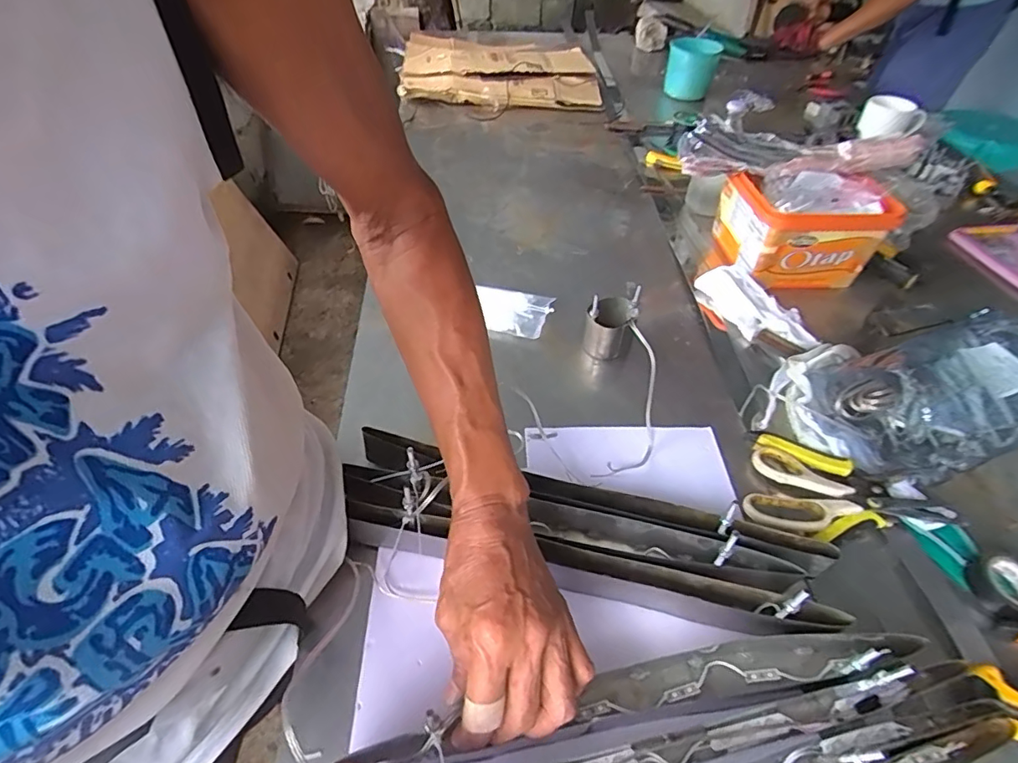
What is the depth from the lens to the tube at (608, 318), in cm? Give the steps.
Edges: (641, 286), (590, 357)
True size across the line of sight ~ 10.5 cm
Size in pixels = sqrt((641 - 590)**2 + (357 - 286)**2) = 87 px
Focal length ~ 520 px
Depth = focal length * true size / size in pixels = 520 * 10.5 / 87 = 62.8 cm
